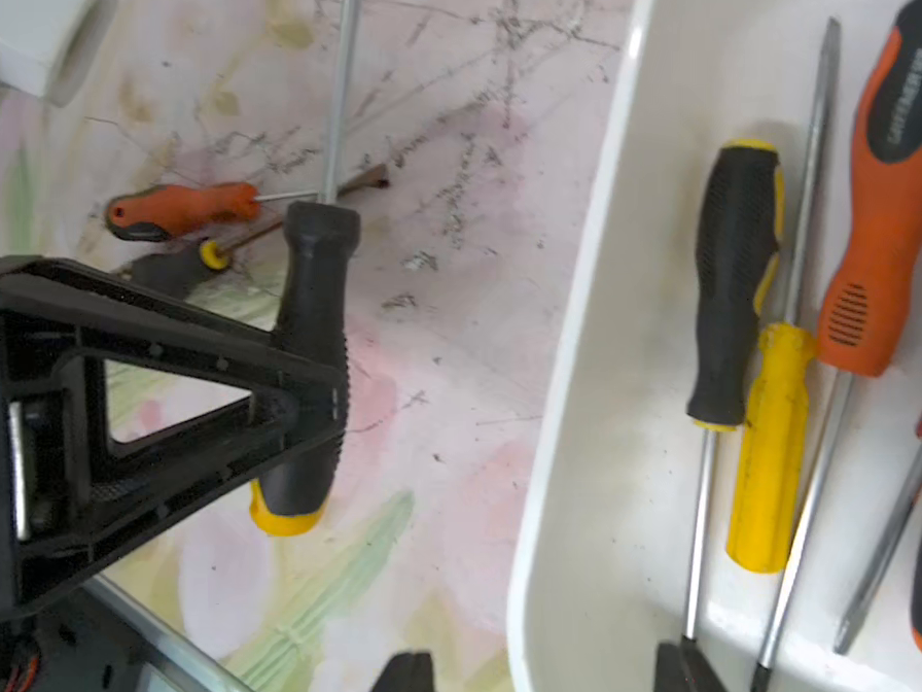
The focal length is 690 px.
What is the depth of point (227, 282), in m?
0.338
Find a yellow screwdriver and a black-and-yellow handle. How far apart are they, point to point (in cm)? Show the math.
Yellow screwdriver: at (775, 415), depth ≈ 20.7 cm
Black-and-yellow handle: at (741, 221), depth ≈ 21.0 cm
Offset in the image plane ≈ 5.5 cm
Depth offset = 21.0 - 20.7 = 0.3 cm
Straight-line distance = sqrt(offset in the image plane^2 + depth offset^2) = sqrt(5.5^2 + 0.3^2) = 5.5 cm
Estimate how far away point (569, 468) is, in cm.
19.3
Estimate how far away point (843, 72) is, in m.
0.224
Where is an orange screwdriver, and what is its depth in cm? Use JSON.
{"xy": [919, 114], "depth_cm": 18.6}
